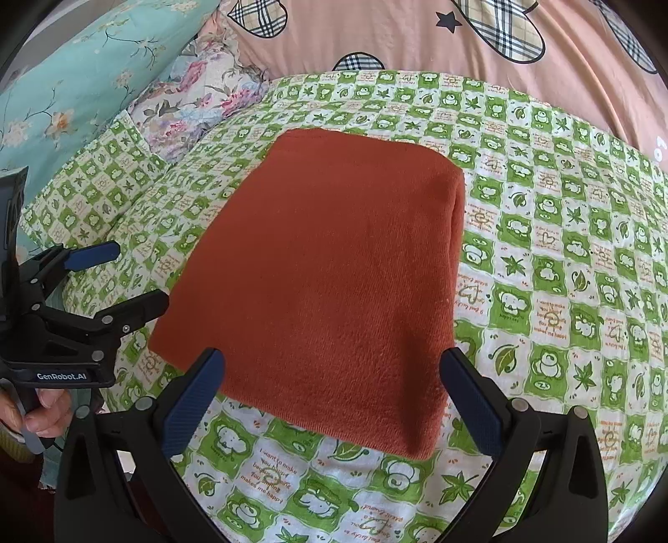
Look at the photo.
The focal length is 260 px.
Along the viewing direction, how far away is the rust-orange cloth near (329, 275) (cm)? 17.7
How long would a straight line from point (532, 282) to point (387, 308) be (cm)? 14.7
Find a floral pillow. Give the pixel, then the depth in cm. (196, 100), 44.4 centimetres
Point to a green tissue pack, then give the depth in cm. Can't see any green tissue pack.
How far is point (344, 156) from me, looking through this camera (cm)? 25.4
